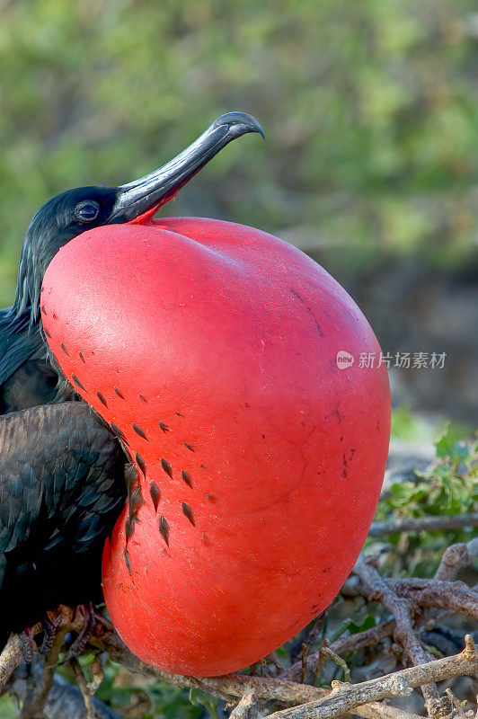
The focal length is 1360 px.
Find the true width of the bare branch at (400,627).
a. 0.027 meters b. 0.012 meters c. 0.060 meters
b. 0.012 meters
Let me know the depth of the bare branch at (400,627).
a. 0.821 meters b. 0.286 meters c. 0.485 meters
a. 0.821 meters
